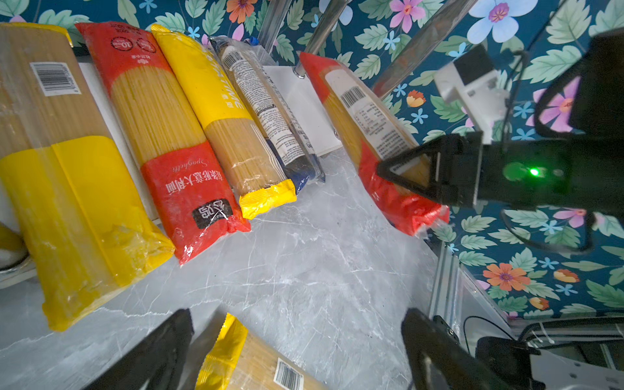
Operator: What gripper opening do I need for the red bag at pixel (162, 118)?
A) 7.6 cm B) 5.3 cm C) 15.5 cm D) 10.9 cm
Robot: A
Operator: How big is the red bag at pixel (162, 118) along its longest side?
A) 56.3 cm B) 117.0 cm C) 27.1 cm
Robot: C
